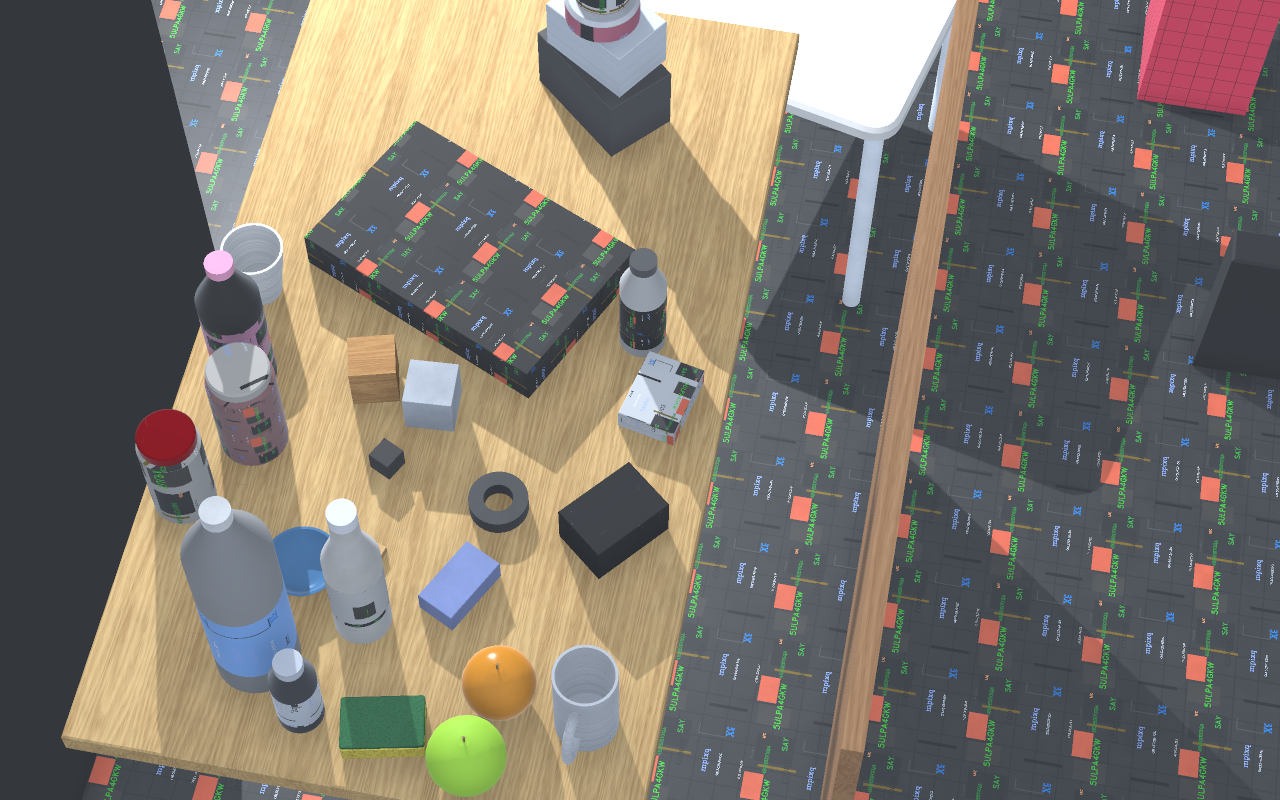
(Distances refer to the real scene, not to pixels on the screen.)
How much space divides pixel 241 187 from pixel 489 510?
1.544 metres

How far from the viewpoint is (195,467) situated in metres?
2.496

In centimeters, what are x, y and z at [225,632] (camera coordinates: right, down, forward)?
(-40.3, 22.6, 235.7)

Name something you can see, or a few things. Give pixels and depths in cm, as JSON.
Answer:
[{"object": "cube", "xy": [432, 395], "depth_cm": 260.0}]

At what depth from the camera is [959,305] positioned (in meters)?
3.844

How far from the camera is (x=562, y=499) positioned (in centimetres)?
259.6

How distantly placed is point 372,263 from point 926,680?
1.218 meters

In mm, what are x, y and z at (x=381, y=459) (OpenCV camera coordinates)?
(-276, 64, 2590)

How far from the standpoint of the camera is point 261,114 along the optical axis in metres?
4.033

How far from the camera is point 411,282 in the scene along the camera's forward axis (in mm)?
2679

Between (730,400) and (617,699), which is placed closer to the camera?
(617,699)

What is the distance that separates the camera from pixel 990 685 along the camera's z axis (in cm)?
350.4

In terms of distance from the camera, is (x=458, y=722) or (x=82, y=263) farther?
(x=82, y=263)

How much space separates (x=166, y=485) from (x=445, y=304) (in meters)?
0.374

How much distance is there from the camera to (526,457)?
8.604ft

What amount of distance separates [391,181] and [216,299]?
1.038 ft

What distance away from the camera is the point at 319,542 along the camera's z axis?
2.554 m

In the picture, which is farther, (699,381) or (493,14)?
(493,14)
